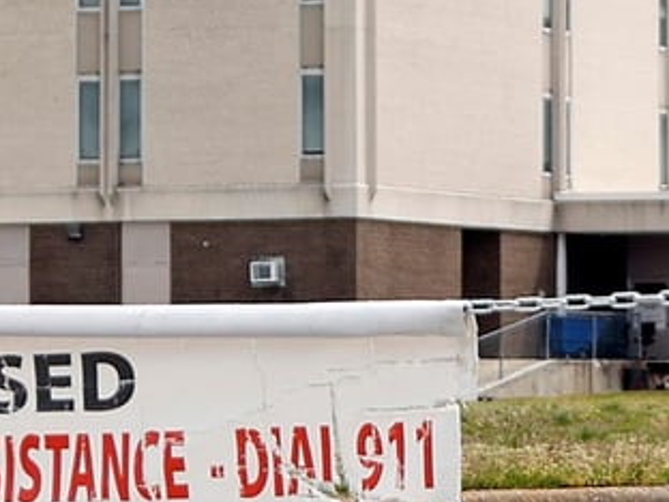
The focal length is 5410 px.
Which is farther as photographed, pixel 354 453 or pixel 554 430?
pixel 554 430

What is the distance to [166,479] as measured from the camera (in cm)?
1731

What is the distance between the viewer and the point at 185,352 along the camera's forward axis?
17252 mm

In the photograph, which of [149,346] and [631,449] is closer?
[149,346]

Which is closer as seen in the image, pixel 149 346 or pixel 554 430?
pixel 149 346

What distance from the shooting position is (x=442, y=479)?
54.8 ft

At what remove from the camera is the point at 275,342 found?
55.9 ft

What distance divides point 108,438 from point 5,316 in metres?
0.54

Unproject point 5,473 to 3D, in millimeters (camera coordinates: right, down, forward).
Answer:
(-1063, 717, 17469)

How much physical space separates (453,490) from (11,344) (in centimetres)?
162

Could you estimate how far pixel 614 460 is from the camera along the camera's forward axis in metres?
45.3

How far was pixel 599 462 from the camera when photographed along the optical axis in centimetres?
4446

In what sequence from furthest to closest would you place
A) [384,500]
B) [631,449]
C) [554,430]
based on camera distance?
1. [554,430]
2. [631,449]
3. [384,500]

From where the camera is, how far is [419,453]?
658 inches

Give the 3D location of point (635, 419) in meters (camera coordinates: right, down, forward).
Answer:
(3.70, 2.07, 66.44)

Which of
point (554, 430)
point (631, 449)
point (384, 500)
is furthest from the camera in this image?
point (554, 430)

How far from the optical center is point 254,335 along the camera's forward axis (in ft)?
55.9

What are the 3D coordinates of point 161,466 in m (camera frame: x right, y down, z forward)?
(-0.55, 0.69, 17.31)

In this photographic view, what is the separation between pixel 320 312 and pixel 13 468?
1277 millimetres

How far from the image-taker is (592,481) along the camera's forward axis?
41.0 m

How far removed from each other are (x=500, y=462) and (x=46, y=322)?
27.6 meters

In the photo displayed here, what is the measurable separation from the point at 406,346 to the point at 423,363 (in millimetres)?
96

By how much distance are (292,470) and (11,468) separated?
39.4 inches
